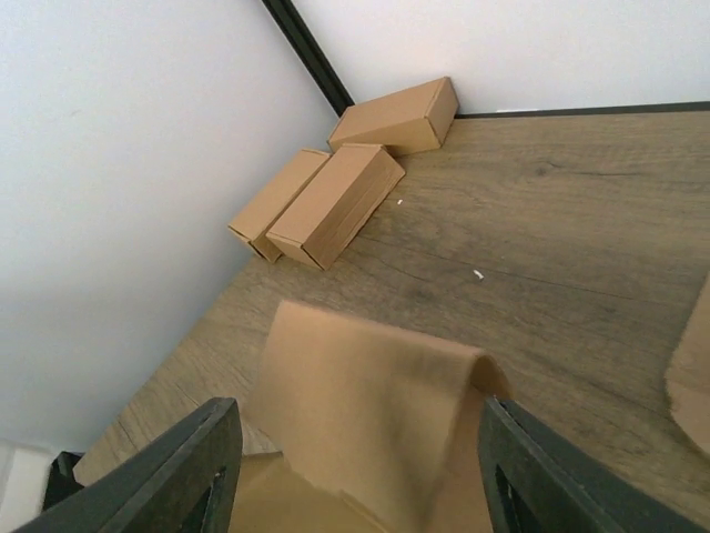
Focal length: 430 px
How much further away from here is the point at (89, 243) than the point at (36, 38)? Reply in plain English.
by 3.3 inches
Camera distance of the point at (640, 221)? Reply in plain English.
Roughly 14.7 inches.
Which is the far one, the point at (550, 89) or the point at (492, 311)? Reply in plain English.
The point at (550, 89) is the farther one.
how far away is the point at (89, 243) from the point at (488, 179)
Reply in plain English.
Roughly 21.3 inches in a straight line.
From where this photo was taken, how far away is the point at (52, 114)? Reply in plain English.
The depth is 21.4 inches.
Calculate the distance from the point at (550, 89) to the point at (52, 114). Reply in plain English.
Roughly 24.6 inches.
